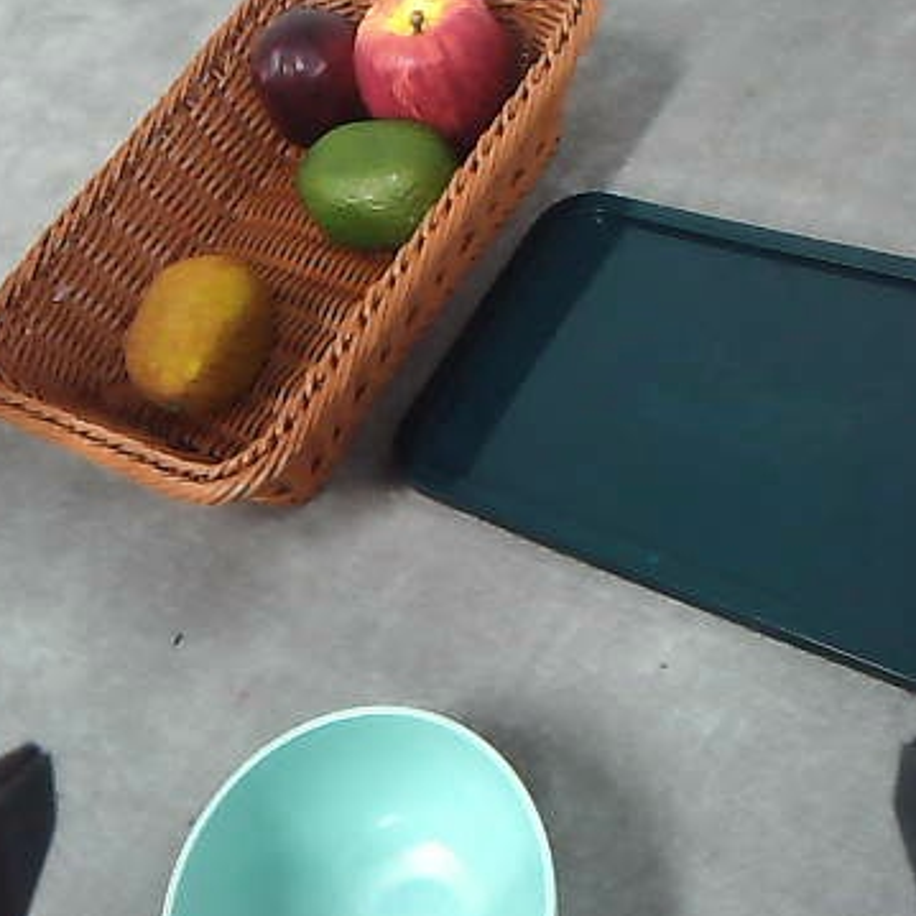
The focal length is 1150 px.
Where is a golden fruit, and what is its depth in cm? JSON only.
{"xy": [200, 330], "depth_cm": 47.7}
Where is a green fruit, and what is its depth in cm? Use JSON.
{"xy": [378, 177], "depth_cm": 48.4}
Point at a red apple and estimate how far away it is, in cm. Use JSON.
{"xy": [429, 47], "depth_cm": 48.9}
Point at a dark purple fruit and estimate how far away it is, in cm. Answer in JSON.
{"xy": [304, 67], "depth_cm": 52.6}
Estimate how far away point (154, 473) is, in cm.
43.0
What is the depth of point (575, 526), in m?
0.43
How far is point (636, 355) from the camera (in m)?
0.46
